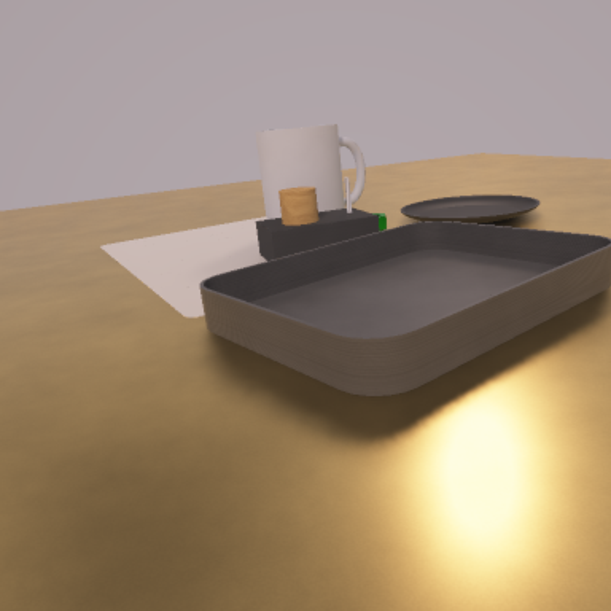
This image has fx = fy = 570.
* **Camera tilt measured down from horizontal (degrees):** 18°
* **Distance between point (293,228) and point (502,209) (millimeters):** 270 mm
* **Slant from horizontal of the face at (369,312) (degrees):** 0°
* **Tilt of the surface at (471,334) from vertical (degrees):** 0°
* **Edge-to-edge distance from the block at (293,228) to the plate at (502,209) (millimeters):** 72 mm
